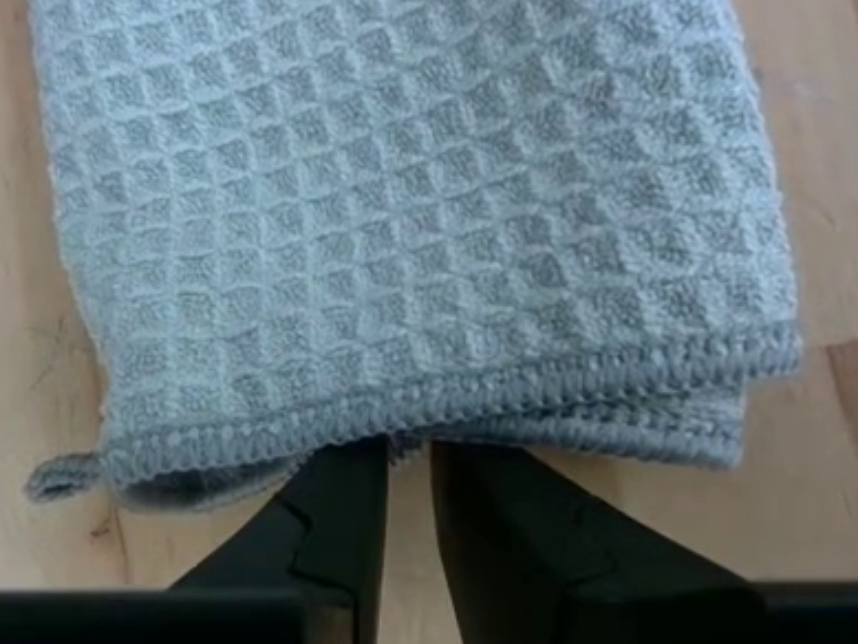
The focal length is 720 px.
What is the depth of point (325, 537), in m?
0.066
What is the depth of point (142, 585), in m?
0.133
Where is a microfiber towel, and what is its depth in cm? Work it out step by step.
Location: (422, 230)
Edges: (56, 221), (779, 214)
Size in the image = √((779 - 56)² + (221 - 214)²) = 723 px
Actual size ≈ 9.6 cm
Distance = focal length · actual size / size in the image = 720 · 9.6 / 723 = 9.6 cm
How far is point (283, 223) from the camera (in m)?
0.098
